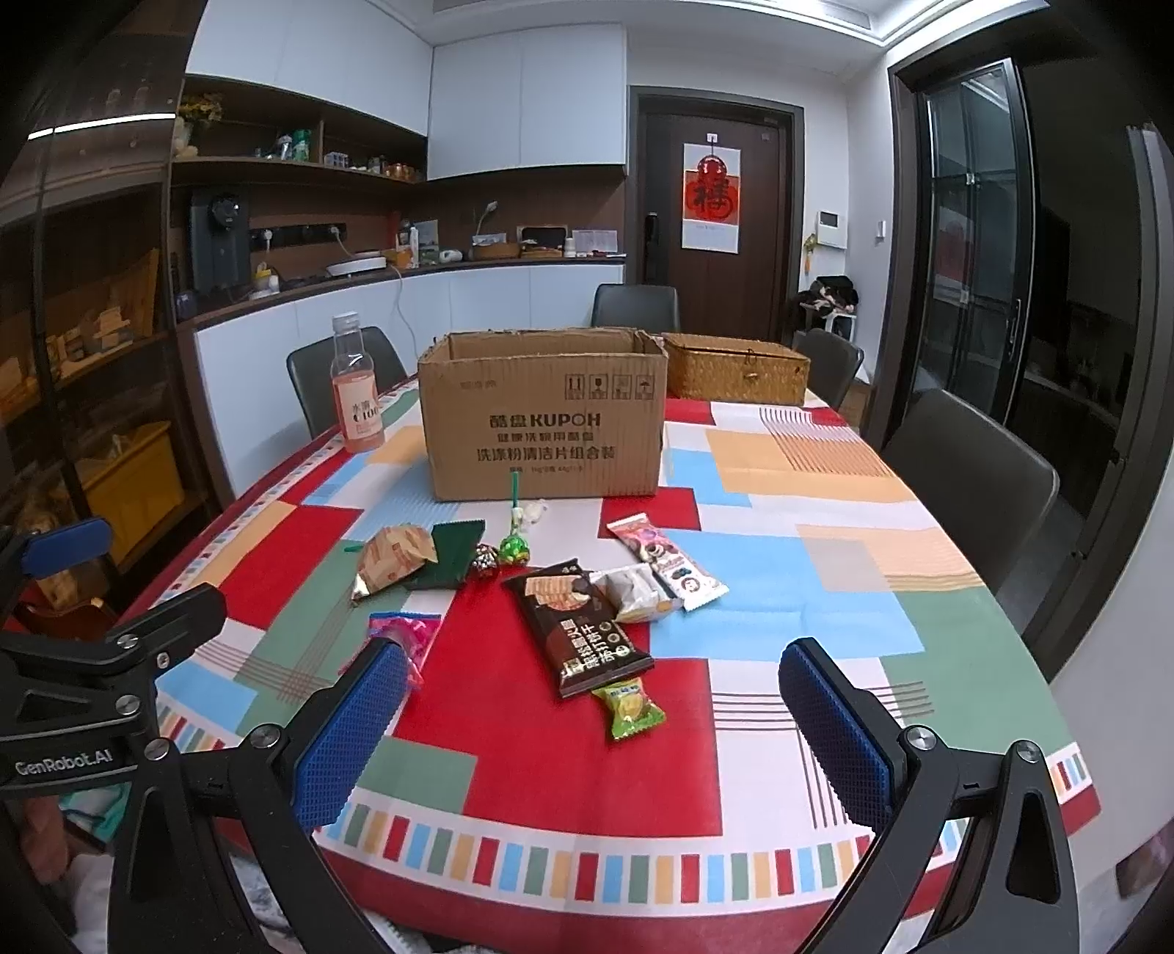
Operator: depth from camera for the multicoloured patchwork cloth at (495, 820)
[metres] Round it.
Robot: 0.19
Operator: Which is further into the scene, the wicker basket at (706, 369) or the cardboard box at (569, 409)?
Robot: wicker basket
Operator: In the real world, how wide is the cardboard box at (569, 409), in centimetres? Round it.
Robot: 23
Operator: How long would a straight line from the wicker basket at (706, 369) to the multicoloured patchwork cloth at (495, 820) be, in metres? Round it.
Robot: 0.72
